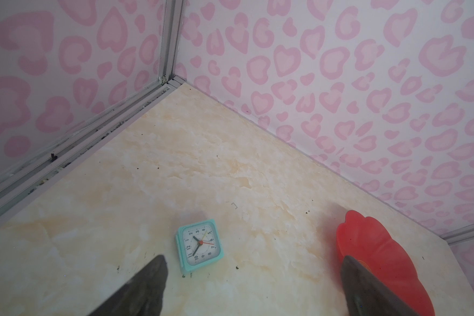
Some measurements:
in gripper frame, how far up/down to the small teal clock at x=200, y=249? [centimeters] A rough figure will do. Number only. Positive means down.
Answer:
14
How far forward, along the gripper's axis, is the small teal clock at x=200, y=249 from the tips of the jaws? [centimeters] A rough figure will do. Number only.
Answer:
13
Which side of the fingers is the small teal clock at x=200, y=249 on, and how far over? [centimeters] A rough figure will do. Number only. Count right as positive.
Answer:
-8
